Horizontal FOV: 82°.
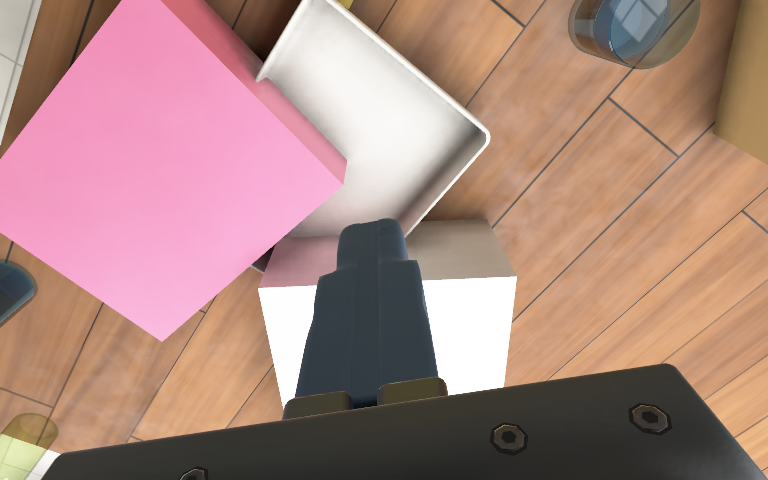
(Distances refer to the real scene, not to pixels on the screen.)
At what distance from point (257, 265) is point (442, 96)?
0.266 meters

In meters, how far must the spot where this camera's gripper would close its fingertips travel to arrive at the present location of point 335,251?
0.335

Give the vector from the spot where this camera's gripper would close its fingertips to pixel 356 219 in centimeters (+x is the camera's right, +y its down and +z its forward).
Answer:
(-2.9, -2.9, 35.5)

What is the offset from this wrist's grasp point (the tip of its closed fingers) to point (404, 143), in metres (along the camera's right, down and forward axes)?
(0.024, -0.108, 0.314)

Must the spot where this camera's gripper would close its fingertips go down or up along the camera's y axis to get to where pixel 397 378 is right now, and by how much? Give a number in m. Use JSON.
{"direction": "down", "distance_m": 0.020}

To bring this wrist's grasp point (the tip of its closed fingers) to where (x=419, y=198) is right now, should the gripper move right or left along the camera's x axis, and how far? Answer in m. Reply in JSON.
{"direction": "right", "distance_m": 0.042}

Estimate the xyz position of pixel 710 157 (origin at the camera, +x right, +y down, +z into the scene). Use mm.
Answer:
(376, -95, 510)

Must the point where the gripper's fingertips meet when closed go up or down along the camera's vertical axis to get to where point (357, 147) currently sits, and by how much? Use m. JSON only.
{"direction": "up", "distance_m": 0.104}

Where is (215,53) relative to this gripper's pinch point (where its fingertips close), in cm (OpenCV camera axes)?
(-13.5, -15.7, 20.7)

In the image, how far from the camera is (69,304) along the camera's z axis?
23.21 inches

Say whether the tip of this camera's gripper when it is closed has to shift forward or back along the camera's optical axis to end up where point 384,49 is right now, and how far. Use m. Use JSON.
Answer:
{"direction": "forward", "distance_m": 0.235}

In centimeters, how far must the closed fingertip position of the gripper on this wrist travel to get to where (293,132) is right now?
27.0

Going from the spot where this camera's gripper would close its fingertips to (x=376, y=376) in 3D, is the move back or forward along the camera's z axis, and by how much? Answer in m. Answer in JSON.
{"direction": "back", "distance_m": 0.068}

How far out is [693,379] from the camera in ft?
2.222

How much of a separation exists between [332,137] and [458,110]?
0.134 metres

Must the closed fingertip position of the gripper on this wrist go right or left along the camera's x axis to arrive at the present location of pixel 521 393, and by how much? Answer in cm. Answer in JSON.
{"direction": "right", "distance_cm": 2.2}

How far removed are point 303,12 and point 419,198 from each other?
216mm

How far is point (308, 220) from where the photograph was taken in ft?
1.667

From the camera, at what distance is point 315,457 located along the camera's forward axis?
0.060 metres

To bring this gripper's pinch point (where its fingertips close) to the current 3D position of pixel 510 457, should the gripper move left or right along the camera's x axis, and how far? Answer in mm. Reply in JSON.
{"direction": "right", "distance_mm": 18}
